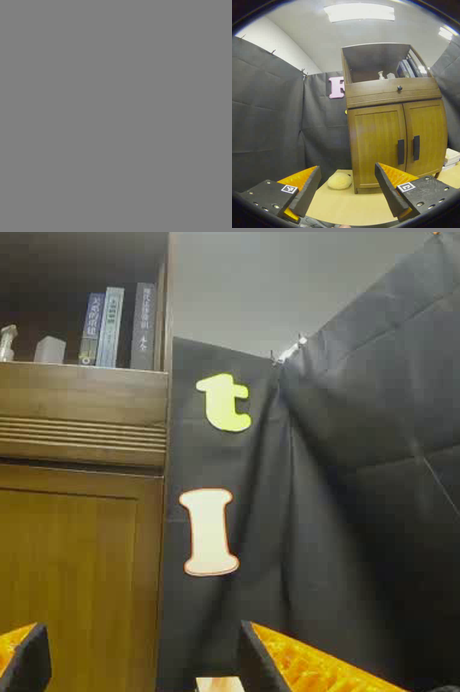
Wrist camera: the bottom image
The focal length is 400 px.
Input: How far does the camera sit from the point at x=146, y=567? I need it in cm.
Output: 44.1
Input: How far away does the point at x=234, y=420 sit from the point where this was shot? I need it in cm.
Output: 139.8
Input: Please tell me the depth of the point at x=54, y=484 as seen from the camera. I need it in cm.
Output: 42.5
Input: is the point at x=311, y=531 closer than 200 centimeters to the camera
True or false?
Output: true
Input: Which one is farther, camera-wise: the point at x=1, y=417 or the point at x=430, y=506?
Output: point at x=430, y=506
